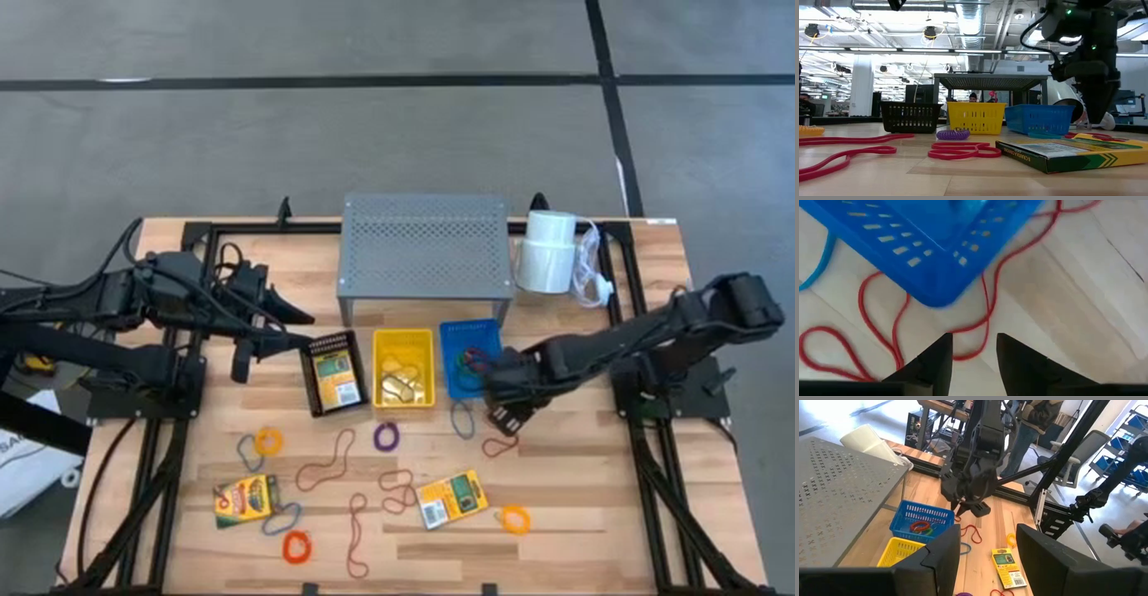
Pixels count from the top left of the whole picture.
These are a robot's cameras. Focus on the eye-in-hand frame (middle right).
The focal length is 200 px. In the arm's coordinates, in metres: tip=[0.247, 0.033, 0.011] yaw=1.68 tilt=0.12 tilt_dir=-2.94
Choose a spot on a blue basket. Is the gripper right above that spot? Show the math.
Blue basket: pixel (931, 239)
Where the gripper would land: (972, 324)
Error right in the picture ≈ -0.024 m
Error up in the picture ≈ 0.053 m
Picture right, in the arm's axes = (cos(yaw), sin(yaw)) = (cos(1.68), sin(1.68)) = (-0.109, 0.994)
Picture up, in the arm's axes = (-sin(yaw), cos(yaw)) = (-0.994, -0.109)
Move = error right × picture right + error up × picture up = -0.024 × (-0.109, 0.994) + 0.053 × (-0.994, -0.109) = (-0.050, -0.030) m
Goal = tip + move = (0.247, 0.033) + (-0.050, -0.030) = (0.197, 0.003) m
Distance to move = √((-0.050)² + (-0.030)²) = 0.058 m
Lined up (within 0.02 m)? 0.058 ≥ 0.02, so no
